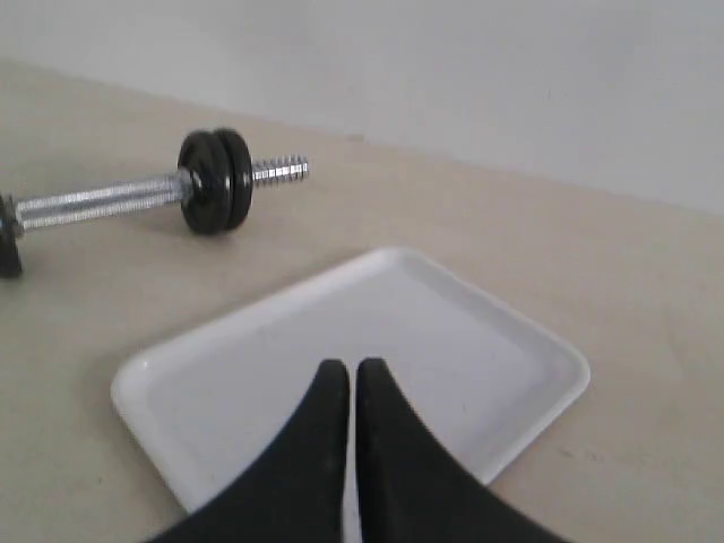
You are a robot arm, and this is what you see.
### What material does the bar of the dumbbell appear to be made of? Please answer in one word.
Metal

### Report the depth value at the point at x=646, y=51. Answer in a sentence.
From where the picture was taken, the point at x=646, y=51 is about 54.9 centimetres away.

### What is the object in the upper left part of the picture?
It is a dumbbell with black weight plates.

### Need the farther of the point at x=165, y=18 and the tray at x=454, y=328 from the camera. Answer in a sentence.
From the camera's viewpoint, the farther of the point at x=165, y=18 and the tray at x=454, y=328 is the point at x=165, y=18.

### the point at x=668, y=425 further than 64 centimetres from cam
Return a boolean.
False

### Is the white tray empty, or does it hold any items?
It is empty.

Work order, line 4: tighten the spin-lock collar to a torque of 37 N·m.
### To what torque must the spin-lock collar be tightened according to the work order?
The spin-lock collar must be tightened to a torque of 37 N·m.

